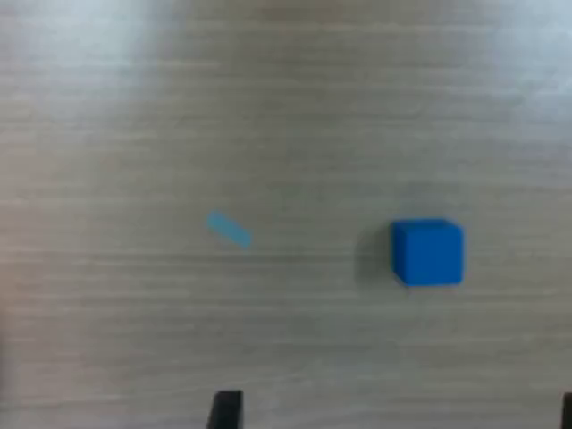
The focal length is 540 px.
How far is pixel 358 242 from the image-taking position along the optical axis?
0.865 ft

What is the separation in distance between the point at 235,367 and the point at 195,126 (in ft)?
0.390

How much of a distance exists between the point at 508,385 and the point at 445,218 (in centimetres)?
9.4

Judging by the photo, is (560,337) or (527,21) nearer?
(527,21)

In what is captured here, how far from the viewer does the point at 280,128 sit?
25.2 cm

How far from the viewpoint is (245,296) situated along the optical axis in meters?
0.264

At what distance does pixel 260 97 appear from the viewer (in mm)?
249

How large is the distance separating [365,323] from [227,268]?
0.074m

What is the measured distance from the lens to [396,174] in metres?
0.259

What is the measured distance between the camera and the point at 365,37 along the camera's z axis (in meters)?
0.248

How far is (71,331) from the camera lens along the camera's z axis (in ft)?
0.858

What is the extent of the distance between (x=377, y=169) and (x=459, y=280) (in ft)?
0.205

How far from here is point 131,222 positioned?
255mm

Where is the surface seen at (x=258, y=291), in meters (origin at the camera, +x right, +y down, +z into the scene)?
(-0.013, 0.037, 0.264)

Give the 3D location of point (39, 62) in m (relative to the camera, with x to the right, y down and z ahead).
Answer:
(-0.107, -0.067, 0.240)

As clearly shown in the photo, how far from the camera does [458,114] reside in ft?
0.842

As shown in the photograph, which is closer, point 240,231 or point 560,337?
point 240,231

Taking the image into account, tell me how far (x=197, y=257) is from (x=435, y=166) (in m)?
0.121

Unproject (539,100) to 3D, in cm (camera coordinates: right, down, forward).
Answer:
(11.9, -5.4, 25.8)

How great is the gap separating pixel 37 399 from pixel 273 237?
0.138 m

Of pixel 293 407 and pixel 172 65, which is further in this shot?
pixel 293 407
